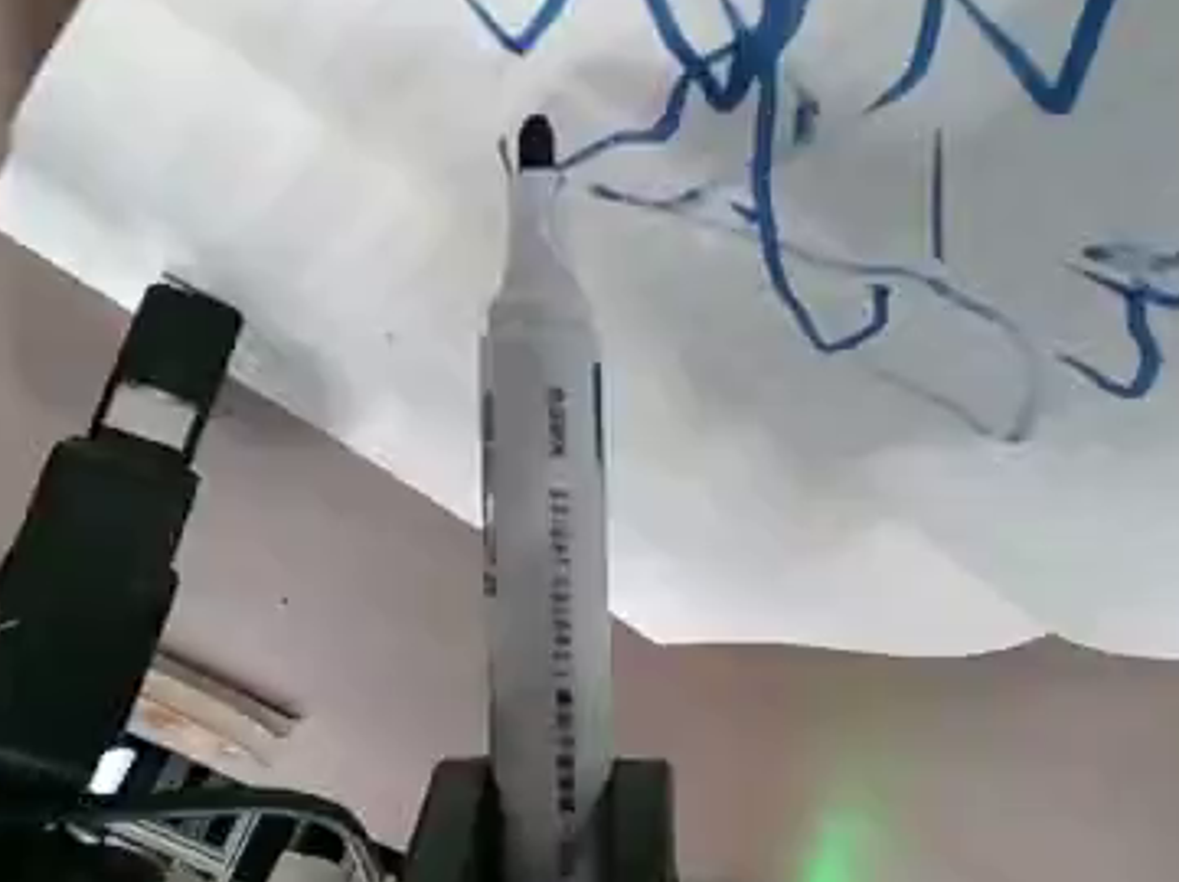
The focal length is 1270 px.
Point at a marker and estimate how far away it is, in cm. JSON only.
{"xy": [543, 458], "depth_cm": 14.1}
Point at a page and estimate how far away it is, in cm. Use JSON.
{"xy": [1079, 21], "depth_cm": 12.9}
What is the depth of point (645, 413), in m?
0.237
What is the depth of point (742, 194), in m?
0.171
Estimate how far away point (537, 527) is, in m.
0.140
